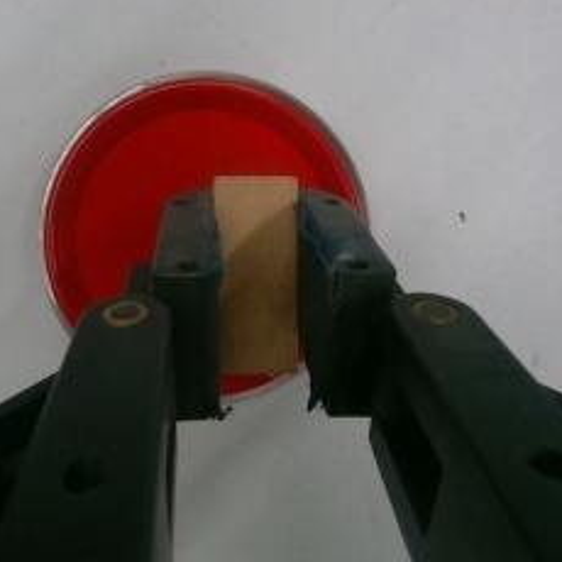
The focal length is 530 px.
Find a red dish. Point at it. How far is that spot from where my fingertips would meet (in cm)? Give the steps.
Where the fingertips would meet: pixel (248, 246), depth ≈ 10.8 cm
Red dish: pixel (201, 157), depth ≈ 12.9 cm
Ahead = object depth - fingertip depth = 12.9 - 10.8 = 2.1 cm
Right of the fingertips ≈ -1.0 cm
Down from the fingertips ≈ -2.2 cm
Total distance = sqrt(ahead^2 + right^2 + down^2) = sqrt(2.1^2 + (-1.0)^2 + (-2.2)^2) = 3.2 cm
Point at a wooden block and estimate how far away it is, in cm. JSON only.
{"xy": [255, 274], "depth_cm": 10.3}
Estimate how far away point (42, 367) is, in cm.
14.3
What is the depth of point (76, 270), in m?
0.129
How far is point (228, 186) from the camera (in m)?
0.102
